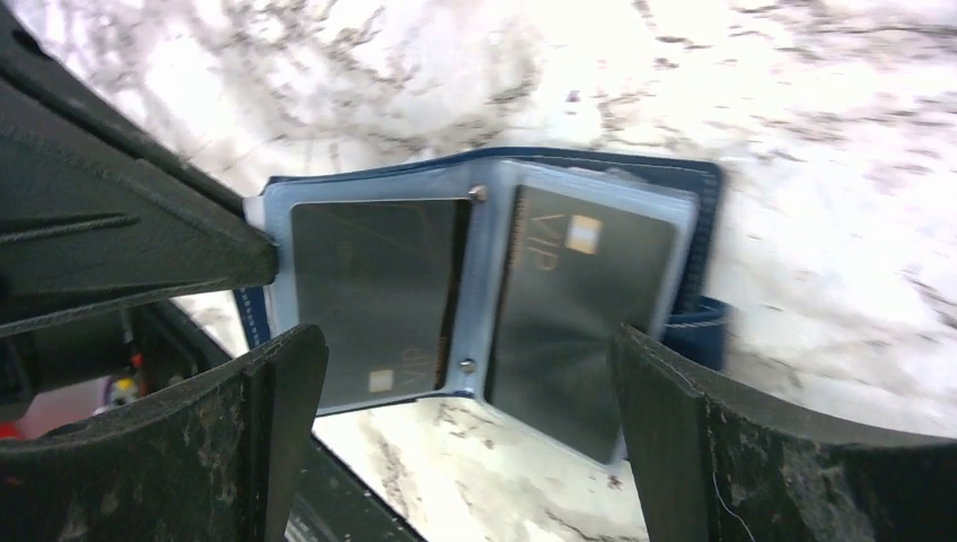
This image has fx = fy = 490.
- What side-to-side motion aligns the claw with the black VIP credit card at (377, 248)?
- 27 mm left
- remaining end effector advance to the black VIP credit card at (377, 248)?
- ~22 mm
